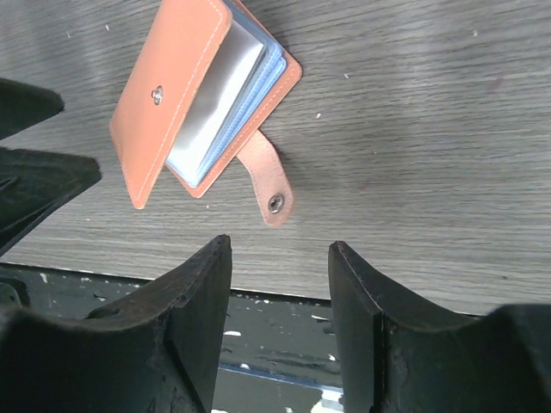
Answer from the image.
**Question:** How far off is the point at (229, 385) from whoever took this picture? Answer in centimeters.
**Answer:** The point at (229, 385) sits about 27.6 cm away.

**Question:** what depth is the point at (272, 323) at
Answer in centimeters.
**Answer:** Maybe 24.5 cm.

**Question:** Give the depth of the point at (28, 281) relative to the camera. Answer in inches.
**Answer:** Approximately 14.0 in.

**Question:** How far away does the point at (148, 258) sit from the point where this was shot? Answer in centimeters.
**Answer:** It's 27.7 cm away.

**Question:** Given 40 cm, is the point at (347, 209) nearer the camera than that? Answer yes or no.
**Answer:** yes

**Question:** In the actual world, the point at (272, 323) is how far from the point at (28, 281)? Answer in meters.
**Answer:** Best guess: 0.255 m.

